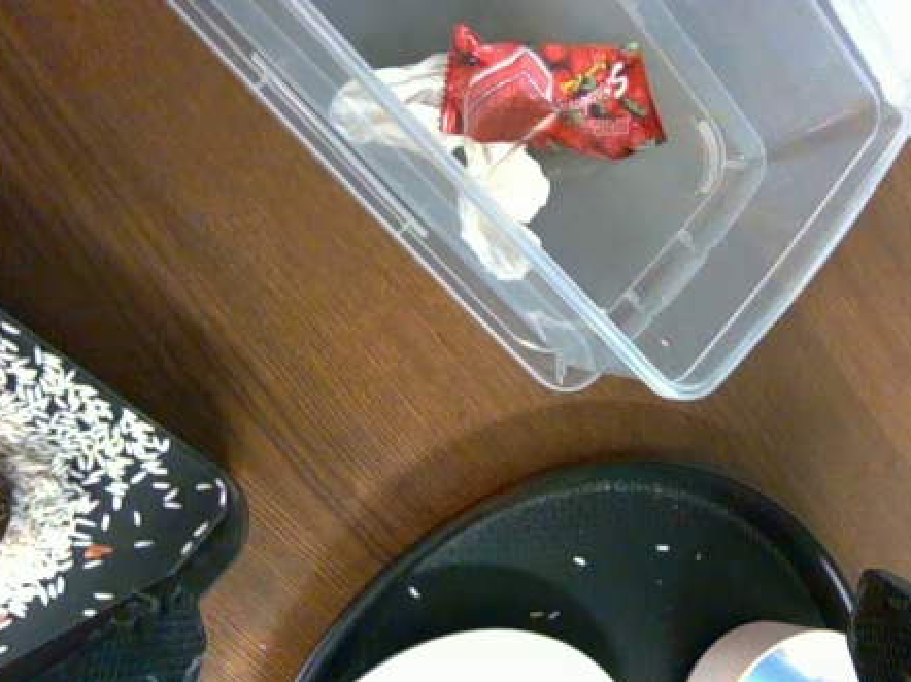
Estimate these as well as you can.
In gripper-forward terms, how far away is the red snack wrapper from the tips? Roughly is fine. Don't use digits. twenty-six centimetres
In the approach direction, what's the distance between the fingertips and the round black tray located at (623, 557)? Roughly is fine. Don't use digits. twenty centimetres
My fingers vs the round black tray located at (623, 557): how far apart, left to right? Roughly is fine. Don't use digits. right: five centimetres
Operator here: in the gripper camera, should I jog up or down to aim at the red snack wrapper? up
